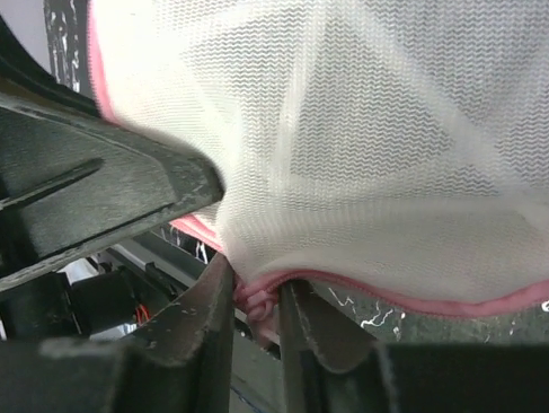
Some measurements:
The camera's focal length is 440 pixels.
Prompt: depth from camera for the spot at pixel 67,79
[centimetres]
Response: Approx. 58.0 cm

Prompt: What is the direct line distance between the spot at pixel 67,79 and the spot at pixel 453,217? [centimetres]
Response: Approx. 59.5 cm

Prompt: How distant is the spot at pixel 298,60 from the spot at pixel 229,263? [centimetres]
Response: Approx. 5.9 cm

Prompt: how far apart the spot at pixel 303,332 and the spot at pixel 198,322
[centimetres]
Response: Approx. 2.1 cm

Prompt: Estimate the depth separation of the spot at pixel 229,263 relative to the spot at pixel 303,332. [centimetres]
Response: Approx. 4.5 cm

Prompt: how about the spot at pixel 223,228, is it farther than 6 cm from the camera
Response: Yes

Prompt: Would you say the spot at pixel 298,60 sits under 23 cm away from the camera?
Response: Yes

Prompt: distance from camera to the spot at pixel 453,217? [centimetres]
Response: Approx. 10.9 cm

